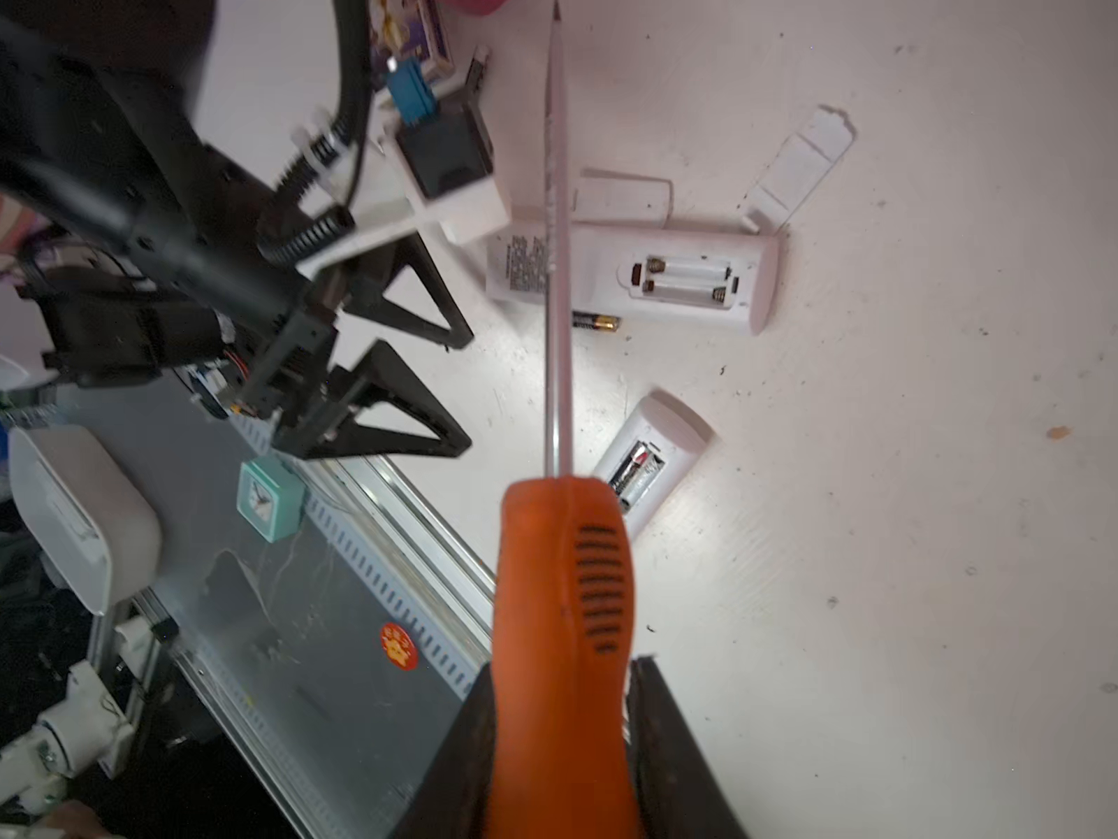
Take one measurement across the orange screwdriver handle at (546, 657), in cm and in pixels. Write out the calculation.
True span ≈ 1.9 cm
Endpoints: (492, 657), (628, 657)
Span in pixels = 628 − 492 = 136 px
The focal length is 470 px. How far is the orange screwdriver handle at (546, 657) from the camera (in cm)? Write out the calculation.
Distance from the camera = focal length × true span ÷ span in pixels = 470 × 1.9 ÷ 136 = 6.6 cm
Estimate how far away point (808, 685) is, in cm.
30.1
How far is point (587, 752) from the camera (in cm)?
6.1
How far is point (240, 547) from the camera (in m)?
0.56
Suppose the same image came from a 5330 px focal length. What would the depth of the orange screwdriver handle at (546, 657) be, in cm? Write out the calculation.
Distance from the camera = focal length × true span ÷ span in pixels = 5330 × 1.9 ÷ 136 = 74.5 cm
